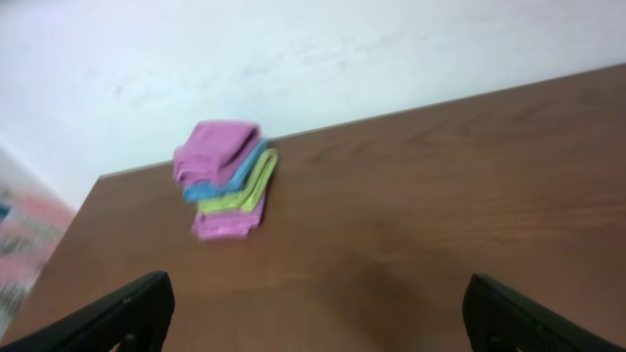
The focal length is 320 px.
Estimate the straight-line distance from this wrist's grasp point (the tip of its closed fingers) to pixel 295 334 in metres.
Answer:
0.352

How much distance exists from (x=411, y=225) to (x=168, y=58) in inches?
21.37

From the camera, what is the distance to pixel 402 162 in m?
0.579

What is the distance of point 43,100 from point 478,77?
0.913 meters

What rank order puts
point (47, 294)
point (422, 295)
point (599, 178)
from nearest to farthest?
point (422, 295)
point (599, 178)
point (47, 294)

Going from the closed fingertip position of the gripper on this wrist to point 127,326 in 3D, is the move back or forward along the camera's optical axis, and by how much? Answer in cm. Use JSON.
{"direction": "back", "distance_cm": 2.1}

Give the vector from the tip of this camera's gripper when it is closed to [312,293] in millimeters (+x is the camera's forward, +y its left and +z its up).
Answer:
(343, 3, -128)

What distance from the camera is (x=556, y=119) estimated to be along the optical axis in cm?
57.1

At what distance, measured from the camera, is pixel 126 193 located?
2.262ft

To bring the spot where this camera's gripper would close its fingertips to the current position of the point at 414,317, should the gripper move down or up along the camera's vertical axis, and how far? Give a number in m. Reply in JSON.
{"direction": "down", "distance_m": 0.139}

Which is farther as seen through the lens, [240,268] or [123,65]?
[123,65]

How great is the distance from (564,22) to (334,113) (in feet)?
1.545

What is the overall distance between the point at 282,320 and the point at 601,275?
1.295ft

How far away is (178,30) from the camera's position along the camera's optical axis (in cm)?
58.1

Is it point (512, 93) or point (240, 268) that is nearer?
point (240, 268)

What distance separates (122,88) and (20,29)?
0.588 ft

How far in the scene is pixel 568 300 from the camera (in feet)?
1.196

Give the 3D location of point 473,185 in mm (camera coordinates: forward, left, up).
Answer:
(509, -255, -14)

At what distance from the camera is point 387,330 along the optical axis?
1.258ft

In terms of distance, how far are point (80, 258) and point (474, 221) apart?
0.681 meters

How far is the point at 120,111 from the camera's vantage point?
2.239ft

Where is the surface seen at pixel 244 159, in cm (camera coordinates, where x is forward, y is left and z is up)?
(54.5, 12.3, 2.9)

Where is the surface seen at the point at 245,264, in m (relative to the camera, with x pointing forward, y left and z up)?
(0.495, 0.109, -0.137)

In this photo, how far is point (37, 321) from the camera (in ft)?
1.646

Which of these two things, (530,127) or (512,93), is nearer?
(530,127)

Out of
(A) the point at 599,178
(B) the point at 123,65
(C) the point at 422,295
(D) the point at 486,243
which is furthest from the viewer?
(B) the point at 123,65

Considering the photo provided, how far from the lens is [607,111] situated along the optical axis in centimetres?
55.8
